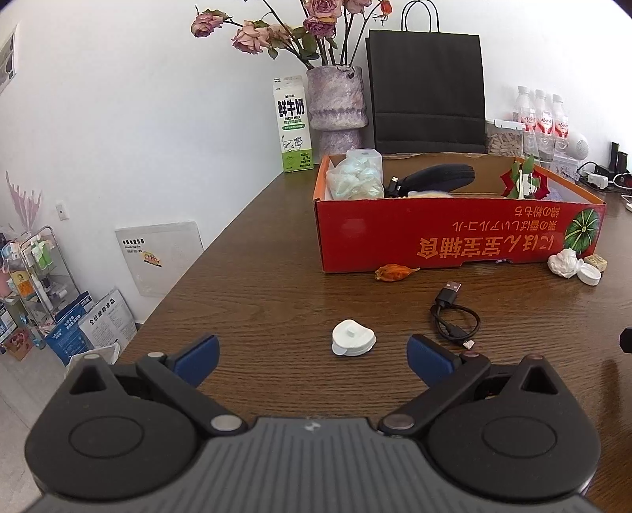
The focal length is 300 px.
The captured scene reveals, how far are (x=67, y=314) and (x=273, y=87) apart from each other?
4.354 feet

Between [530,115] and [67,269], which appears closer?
[530,115]

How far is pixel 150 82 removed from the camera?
691mm

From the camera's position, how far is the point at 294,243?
34.4cm

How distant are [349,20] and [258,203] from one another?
0.446m

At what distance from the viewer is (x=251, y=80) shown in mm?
669

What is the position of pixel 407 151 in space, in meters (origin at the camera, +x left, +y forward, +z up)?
(-0.207, 0.600, 0.250)

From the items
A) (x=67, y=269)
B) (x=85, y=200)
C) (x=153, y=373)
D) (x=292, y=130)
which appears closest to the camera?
(x=153, y=373)

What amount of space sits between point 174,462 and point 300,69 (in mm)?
803

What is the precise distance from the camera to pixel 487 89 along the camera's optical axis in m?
0.568

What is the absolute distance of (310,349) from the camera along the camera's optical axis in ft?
0.656

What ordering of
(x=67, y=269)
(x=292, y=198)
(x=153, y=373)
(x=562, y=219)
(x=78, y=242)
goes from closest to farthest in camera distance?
(x=153, y=373)
(x=562, y=219)
(x=292, y=198)
(x=78, y=242)
(x=67, y=269)

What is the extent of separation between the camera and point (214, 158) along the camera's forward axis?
0.801 metres

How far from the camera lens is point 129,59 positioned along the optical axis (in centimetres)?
64.7

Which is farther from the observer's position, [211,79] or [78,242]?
[78,242]

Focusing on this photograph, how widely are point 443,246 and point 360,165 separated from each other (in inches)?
4.78

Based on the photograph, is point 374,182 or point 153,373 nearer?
point 153,373

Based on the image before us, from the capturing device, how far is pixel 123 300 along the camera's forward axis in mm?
1217

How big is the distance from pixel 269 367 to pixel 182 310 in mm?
115

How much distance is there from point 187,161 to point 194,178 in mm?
59

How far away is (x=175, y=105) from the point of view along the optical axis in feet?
2.380

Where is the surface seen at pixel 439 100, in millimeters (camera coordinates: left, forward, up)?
(-274, 531, 358)

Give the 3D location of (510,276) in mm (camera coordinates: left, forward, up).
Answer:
(-188, 238, -12)
